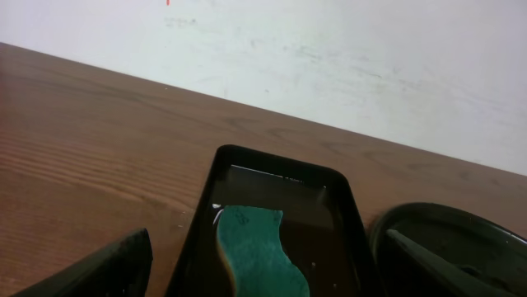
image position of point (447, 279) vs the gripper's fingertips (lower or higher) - lower
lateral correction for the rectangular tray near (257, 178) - left
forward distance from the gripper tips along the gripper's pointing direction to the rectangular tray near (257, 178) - 25.3 centimeters
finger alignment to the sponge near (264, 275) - right by 0.0 centimeters, then down by 13.3 centimeters
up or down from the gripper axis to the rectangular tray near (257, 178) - down
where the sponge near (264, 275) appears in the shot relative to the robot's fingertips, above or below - below
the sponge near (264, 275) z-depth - 23.8 centimeters
